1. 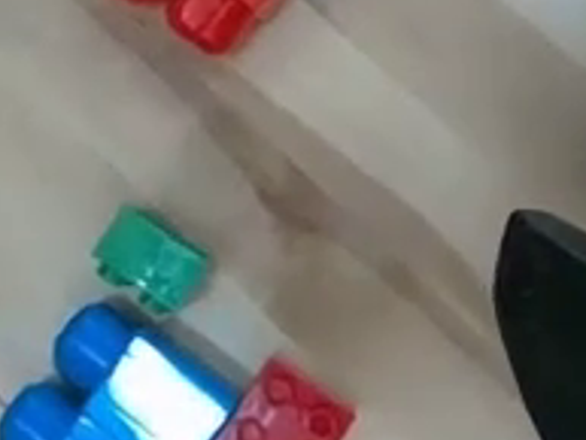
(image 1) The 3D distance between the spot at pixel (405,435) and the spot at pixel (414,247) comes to 6 centimeters.
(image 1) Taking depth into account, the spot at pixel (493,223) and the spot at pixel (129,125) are 13 centimeters apart.
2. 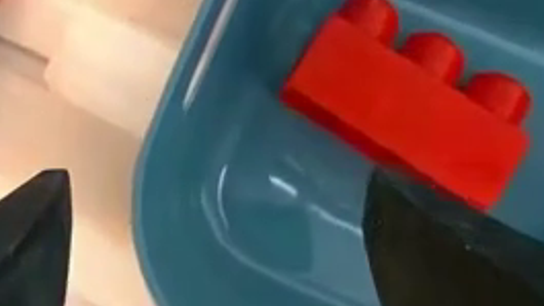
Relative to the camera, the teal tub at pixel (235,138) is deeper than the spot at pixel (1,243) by 23 centimeters.
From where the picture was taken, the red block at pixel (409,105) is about 28 centimeters away.
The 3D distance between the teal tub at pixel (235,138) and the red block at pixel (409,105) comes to 8 centimeters.
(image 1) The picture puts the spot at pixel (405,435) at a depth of 34 centimeters.
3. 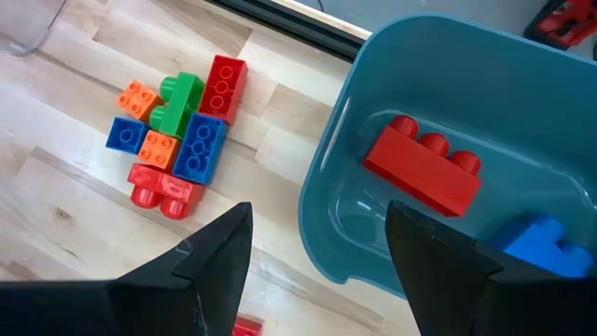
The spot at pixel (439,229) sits 8 centimeters from the camera.
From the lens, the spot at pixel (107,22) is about 34 centimeters away.
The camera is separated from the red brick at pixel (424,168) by 26 centimeters.
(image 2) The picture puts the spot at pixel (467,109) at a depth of 28 centimeters.
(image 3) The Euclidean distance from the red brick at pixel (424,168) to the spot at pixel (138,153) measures 27 centimeters.
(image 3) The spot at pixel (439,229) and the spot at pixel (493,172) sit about 26 centimeters from each other.
